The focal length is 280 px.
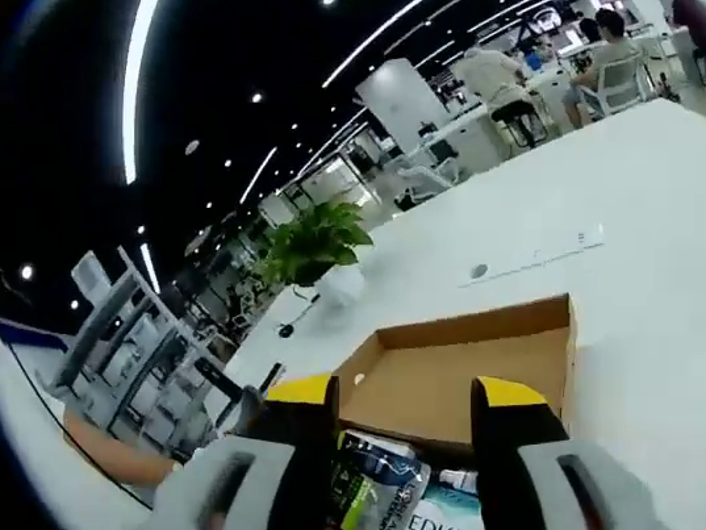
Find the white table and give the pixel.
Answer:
(663,222)

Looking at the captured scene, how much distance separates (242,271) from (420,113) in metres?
4.994

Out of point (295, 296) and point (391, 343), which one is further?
point (295, 296)

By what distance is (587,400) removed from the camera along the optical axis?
0.181m

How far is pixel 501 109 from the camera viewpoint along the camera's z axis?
194.9 cm

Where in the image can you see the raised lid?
(467, 355)

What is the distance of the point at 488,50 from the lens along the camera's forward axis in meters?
1.693

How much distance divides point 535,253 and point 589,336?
0.717ft

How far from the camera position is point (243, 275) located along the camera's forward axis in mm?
5783

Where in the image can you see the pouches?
(380, 487)

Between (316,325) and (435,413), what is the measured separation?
0.724m

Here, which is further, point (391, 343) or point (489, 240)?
point (489, 240)

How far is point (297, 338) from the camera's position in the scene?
0.972m

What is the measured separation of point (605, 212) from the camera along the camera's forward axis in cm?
32.6

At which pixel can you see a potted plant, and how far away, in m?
(316, 245), 0.772 m

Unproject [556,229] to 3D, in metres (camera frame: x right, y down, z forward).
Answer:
(0.373, -0.064, 0.409)

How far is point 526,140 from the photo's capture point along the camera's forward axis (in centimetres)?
212.9

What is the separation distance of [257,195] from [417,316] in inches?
232.92

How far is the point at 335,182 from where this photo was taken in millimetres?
5652

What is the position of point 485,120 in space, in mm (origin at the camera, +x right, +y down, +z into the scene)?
(1416, -1609, 2502)

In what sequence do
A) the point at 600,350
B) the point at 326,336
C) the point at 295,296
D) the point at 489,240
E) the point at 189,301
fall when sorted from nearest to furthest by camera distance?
the point at 600,350
the point at 489,240
the point at 326,336
the point at 295,296
the point at 189,301
